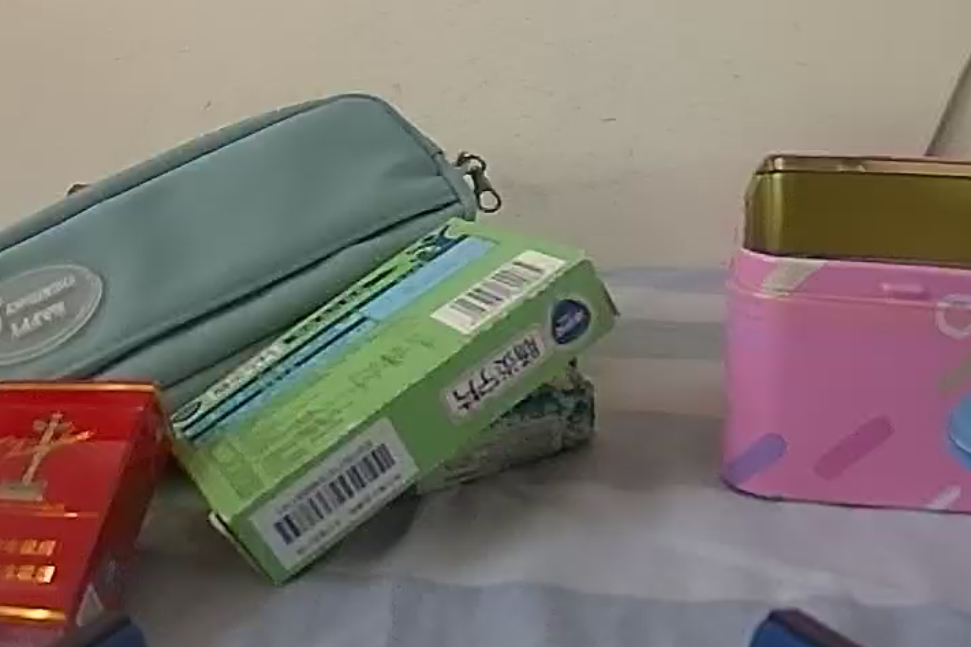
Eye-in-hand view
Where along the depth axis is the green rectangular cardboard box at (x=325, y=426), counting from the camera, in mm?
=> 264 millimeters
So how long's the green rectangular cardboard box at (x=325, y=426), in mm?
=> 123 millimeters
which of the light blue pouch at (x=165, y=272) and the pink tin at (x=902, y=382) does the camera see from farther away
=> the light blue pouch
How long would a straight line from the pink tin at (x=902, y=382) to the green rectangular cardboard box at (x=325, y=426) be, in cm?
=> 15.7 centimeters
